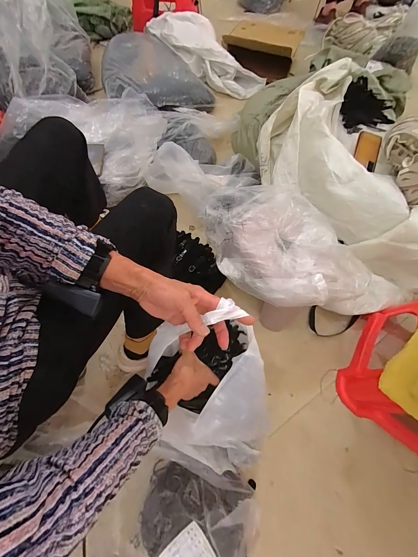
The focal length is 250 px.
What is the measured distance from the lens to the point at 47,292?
0.993 feet

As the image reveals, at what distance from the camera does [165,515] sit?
1.891 ft

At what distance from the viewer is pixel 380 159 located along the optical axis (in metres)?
0.922

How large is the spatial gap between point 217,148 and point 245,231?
0.604 meters

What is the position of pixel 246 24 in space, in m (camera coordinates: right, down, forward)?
(0.208, -1.448, 1.255)

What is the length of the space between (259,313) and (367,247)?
39.3 centimetres

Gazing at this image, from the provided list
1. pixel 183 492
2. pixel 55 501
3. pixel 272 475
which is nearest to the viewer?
pixel 55 501

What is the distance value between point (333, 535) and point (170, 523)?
13.54 inches

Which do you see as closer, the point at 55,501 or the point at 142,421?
the point at 55,501

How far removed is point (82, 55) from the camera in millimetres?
965

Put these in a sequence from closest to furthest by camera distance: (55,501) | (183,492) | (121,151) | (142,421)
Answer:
(55,501) → (142,421) → (183,492) → (121,151)

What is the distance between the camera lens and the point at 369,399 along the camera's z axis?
26.23 inches

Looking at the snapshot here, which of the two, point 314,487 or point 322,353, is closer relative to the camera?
point 314,487

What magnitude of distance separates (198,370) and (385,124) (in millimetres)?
1156

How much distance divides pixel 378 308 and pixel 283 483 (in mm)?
503

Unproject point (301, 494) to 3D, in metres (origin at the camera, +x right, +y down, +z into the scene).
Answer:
(0.199, 0.473, 0.649)

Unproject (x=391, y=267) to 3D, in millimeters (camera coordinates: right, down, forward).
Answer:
(551, -46, 813)

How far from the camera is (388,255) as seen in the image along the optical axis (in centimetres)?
79.4

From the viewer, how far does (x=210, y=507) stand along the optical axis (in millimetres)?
577

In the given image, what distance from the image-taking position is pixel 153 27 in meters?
0.989

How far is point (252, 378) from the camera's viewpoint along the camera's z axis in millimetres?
442

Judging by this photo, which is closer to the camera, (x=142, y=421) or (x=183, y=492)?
(x=142, y=421)

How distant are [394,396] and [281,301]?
248mm
